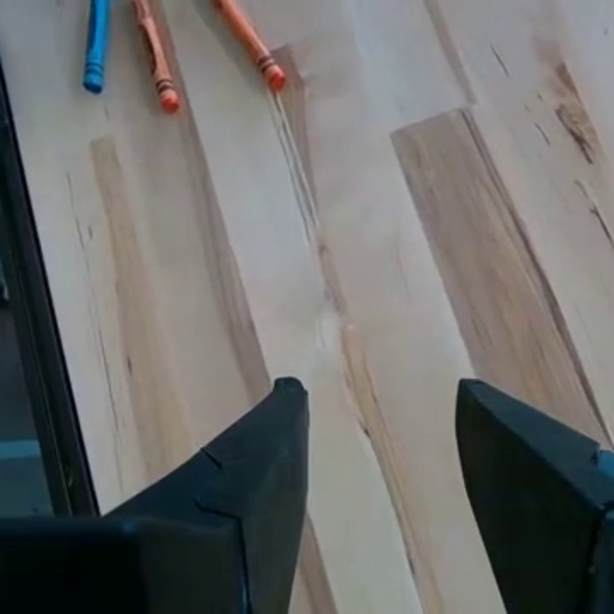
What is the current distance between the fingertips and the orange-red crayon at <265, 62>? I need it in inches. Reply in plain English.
The orange-red crayon at <265, 62> is located 8.7 in from the end effector's fingertips.
